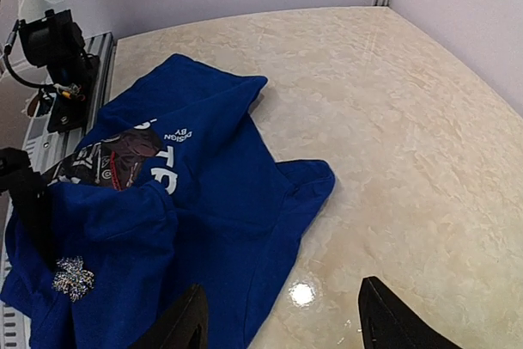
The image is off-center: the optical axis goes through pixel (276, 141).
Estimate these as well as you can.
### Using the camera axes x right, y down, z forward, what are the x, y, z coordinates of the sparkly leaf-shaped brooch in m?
-0.168, 0.113, 0.183

